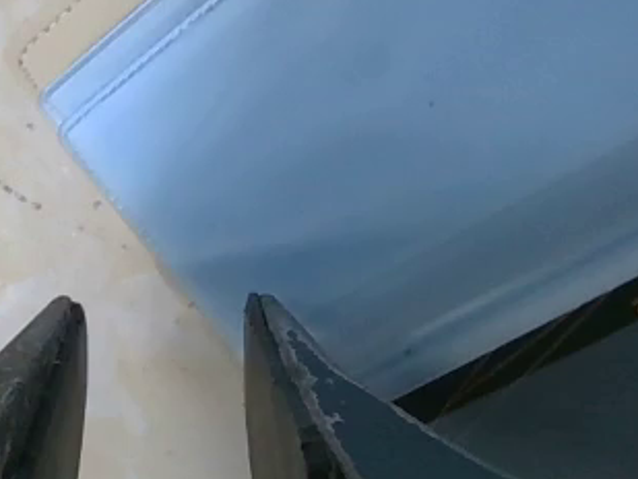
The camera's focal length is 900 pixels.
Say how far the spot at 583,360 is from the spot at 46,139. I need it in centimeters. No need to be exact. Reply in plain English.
Around 10 cm, point to point.
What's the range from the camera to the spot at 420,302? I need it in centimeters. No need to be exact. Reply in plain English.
Looks like 15 cm.
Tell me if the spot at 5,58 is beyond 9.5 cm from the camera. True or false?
True
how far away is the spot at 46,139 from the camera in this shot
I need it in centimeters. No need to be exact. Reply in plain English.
The depth is 16 cm.
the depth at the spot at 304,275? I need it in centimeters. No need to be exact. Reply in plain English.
Around 15 cm.
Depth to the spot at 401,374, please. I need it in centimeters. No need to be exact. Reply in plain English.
15 cm or so.
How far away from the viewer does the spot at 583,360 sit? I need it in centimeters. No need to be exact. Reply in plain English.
About 14 cm.
